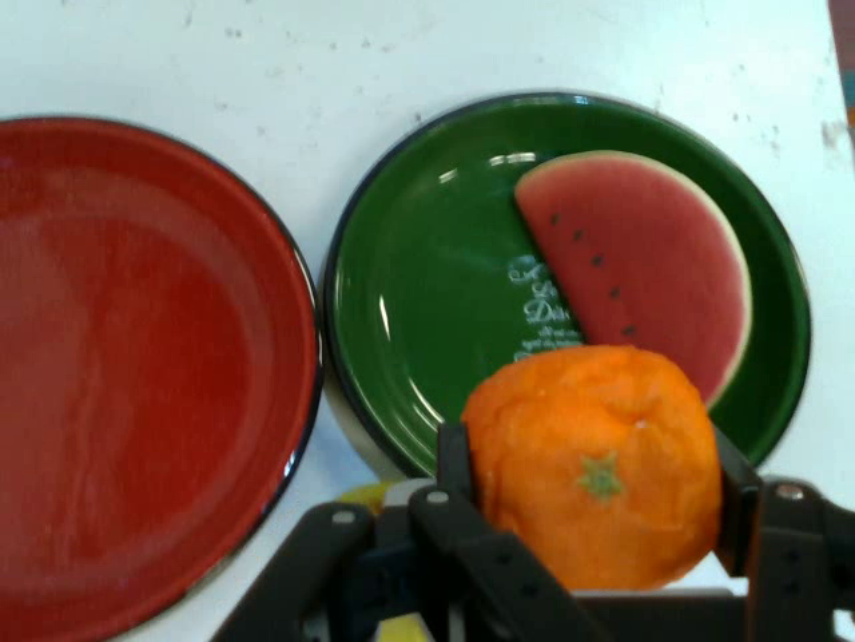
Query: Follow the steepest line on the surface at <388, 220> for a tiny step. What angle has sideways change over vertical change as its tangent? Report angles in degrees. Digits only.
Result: 46
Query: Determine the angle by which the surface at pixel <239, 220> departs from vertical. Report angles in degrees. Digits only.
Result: 46
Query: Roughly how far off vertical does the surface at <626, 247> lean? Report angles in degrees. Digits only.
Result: 51
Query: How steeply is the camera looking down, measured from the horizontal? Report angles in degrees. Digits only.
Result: 69
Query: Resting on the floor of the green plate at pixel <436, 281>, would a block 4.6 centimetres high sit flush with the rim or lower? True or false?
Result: false
